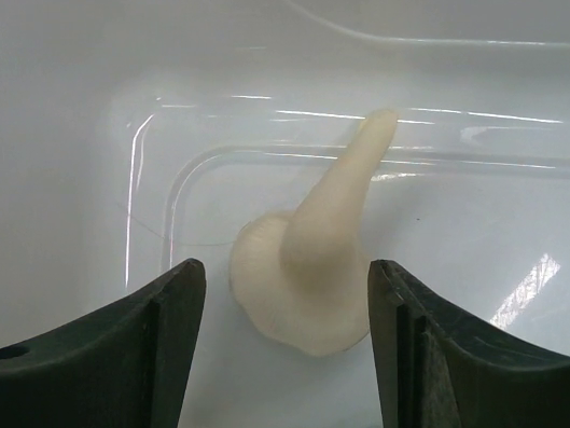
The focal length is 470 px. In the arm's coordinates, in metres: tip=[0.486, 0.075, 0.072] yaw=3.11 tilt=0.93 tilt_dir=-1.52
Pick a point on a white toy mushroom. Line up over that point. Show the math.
White toy mushroom: pixel (299, 260)
Spot straight below the gripper: (295, 264)
Error right in the picture ≈ 0.001 m
Error up in the picture ≈ 0.001 m
Picture right, in the arm's axes = (cos(yaw), sin(yaw)) = (cos(3.11), sin(3.11)) = (-1.000, 0.032)
Picture up, in the arm's axes = (-sin(yaw), cos(yaw)) = (-0.032, -1.000)
Move = error right × picture right + error up × picture up = 0.001 × (-1.000, 0.032) + 0.001 × (-0.032, -1.000) = (-0.001, -0.001) m
New position = tip + move = (0.486, 0.075) + (-0.001, -0.001) = (0.485, 0.074) m
Distance to move = √((-0.001)² + (-0.001)²) = 0.001 m
Lined up before moving (within 0.02 m)? 0.001 < 0.02, so yes
